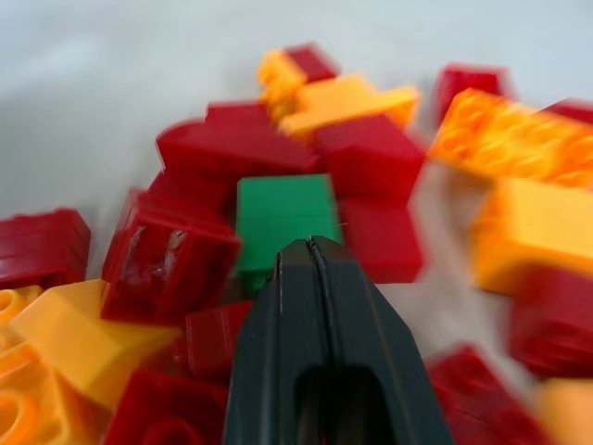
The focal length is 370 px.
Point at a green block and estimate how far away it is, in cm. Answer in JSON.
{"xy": [281, 209], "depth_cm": 11.7}
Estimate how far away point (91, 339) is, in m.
0.092
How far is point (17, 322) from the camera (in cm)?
9.6
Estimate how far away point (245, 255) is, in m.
0.107
